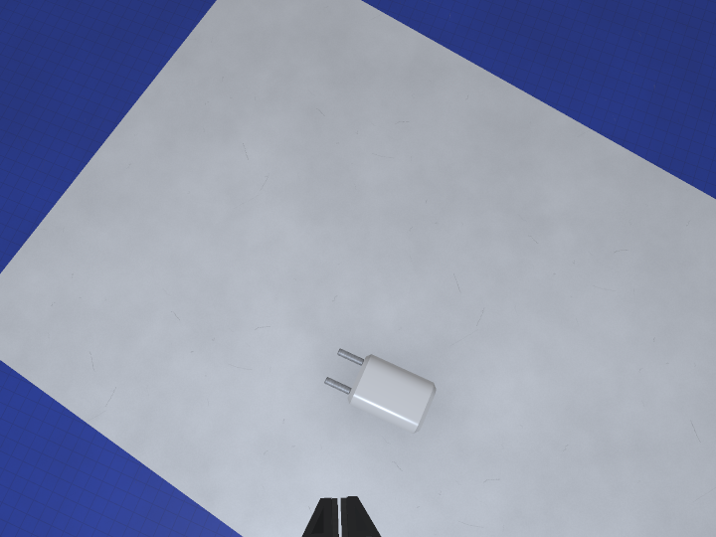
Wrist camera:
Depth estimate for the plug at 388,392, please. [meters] 0.297 meters
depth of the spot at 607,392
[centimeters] 31.9 centimeters
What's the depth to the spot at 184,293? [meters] 0.334 meters
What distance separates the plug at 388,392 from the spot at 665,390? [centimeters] 17.8 centimeters
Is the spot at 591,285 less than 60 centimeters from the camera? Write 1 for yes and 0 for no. 1
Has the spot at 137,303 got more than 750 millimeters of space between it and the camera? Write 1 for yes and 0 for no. 0
